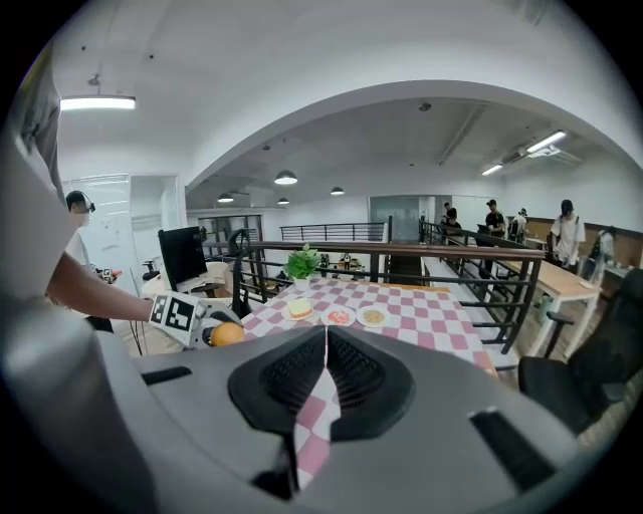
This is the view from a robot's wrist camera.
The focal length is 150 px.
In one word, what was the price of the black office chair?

Unknown

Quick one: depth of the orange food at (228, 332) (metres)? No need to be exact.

About 0.3 m.

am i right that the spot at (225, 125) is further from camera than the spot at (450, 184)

No.

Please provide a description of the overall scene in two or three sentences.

The photo is a wide-angle view of a bright indoor workspace with white walls, ceiling lights and dark metal railings. In the foreground, a table with a checkered cloth holds several plates of food and a green plant, and an arm at the left extends a device bearing a black and white marker. Several people, desks and office chairs are visible in the background.

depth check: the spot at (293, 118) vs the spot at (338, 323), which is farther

The spot at (293, 118).

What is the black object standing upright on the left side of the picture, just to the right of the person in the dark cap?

It is a computer monitor.

